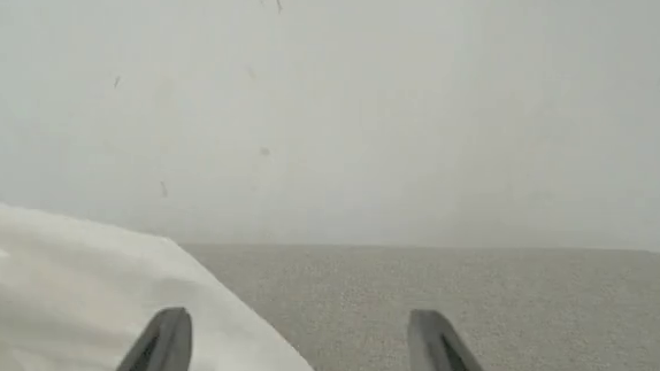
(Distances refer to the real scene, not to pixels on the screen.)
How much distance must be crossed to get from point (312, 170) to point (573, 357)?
0.343m

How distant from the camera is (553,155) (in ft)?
2.028

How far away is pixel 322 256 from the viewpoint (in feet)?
1.658

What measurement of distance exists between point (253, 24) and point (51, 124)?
25.8cm

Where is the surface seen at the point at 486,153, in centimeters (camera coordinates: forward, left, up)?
(62.0, -16.6, 3.2)

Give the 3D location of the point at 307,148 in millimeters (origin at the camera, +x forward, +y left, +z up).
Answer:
(627, 25, 38)

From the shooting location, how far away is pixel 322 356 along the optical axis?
373mm

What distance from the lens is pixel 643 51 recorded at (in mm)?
565

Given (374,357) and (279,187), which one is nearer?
(374,357)

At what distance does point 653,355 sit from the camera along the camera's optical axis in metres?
0.389

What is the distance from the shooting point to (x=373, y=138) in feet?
2.025

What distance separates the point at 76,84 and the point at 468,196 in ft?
1.451

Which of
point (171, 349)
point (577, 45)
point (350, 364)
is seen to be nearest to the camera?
point (171, 349)

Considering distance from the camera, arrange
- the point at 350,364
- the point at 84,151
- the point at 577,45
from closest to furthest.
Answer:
the point at 350,364 → the point at 577,45 → the point at 84,151

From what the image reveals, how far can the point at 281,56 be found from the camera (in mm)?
581

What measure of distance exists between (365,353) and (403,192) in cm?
29.3

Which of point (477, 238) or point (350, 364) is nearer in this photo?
point (350, 364)

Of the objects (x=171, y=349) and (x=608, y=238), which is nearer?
(x=171, y=349)

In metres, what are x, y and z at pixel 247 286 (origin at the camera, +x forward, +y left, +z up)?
(0.451, 0.067, -0.082)

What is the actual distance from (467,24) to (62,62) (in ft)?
1.341

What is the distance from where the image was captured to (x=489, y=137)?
0.612 metres

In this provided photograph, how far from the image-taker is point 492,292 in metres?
0.454

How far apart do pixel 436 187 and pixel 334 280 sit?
22.4 centimetres
